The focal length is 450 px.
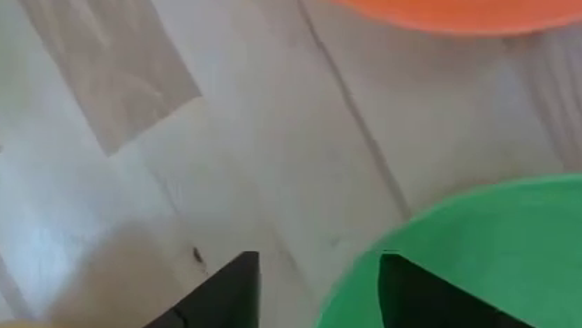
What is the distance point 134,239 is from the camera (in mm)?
172

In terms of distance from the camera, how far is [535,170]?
5.14 inches

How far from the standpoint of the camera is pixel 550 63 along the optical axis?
12.6 centimetres

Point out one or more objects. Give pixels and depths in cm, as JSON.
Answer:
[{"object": "green bowl", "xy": [525, 303], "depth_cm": 13.1}]

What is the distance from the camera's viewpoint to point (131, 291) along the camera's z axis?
17.6cm

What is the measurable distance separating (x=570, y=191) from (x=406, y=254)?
0.157ft

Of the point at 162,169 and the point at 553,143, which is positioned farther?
the point at 162,169

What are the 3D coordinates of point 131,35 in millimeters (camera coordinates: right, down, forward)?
(-55, -44, 159)

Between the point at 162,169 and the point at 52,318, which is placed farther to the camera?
the point at 52,318

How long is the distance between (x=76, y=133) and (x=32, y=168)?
2.7 cm

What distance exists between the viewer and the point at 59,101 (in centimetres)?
17.1

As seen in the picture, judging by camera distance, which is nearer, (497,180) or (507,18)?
(507,18)

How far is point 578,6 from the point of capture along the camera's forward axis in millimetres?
86

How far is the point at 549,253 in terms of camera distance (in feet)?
0.416

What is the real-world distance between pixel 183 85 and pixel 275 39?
0.036 meters

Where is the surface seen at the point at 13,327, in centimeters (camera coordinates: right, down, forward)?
(-10.2, 6.0, 15.9)

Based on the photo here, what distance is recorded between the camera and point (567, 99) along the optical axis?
0.414 feet

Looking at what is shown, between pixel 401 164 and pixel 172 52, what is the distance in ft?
0.278
